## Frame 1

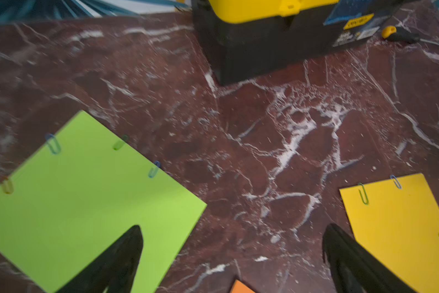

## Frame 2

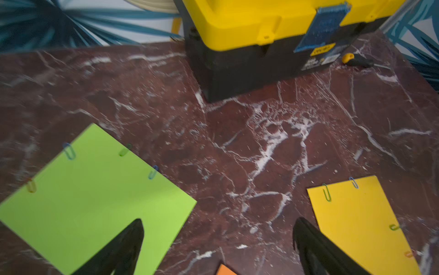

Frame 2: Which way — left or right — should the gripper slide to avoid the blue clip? right
